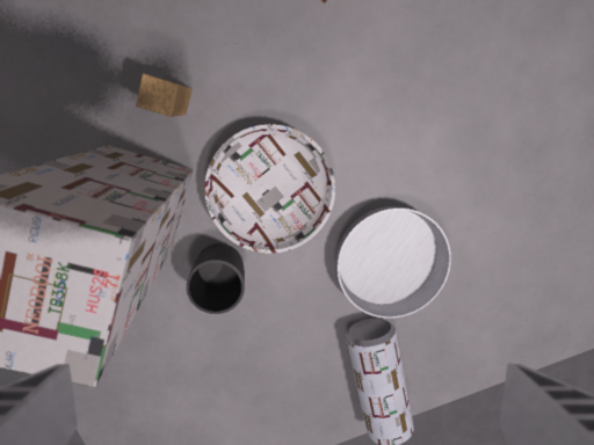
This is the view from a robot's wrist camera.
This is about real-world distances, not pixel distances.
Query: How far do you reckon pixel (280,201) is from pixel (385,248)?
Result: about 0.12 m
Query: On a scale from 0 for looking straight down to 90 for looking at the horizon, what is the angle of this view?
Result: about 15 degrees
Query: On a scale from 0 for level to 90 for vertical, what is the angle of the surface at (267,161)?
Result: about 0 degrees
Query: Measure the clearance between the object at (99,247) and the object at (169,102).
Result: about 0.05 m
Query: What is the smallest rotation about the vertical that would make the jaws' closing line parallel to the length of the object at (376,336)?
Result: about 77 degrees
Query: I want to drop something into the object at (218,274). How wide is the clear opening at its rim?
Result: about 0.05 m
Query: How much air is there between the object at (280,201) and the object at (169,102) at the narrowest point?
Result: about 0.04 m
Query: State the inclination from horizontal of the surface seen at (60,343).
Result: about 0 degrees
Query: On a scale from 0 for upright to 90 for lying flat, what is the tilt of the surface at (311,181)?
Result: about 57 degrees
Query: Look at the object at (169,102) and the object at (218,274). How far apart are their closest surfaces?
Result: about 0.13 m
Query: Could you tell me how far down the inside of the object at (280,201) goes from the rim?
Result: about 0.03 m
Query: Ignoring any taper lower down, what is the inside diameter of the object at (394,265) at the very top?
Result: about 0.12 m
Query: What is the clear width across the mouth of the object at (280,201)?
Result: about 0.12 m
